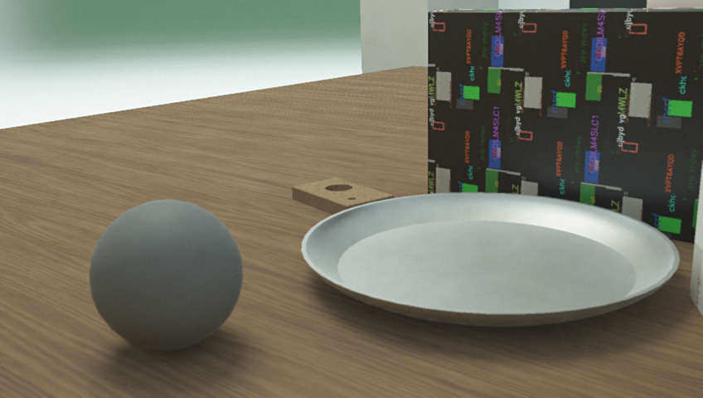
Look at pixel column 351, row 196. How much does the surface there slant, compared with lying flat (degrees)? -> 0
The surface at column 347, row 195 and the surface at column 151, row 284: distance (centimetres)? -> 22
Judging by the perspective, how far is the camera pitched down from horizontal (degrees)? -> 15
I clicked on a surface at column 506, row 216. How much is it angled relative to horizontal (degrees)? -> 28
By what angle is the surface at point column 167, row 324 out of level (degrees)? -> 73
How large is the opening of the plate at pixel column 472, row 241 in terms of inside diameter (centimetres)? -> 17
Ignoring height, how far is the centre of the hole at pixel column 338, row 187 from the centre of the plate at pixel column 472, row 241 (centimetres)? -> 15
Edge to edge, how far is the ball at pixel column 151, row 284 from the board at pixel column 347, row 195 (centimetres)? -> 14
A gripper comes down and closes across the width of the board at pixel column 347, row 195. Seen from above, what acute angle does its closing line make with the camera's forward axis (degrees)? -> 54
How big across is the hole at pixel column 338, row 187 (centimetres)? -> 2
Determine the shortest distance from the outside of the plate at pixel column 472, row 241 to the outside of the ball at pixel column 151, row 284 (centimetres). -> 4
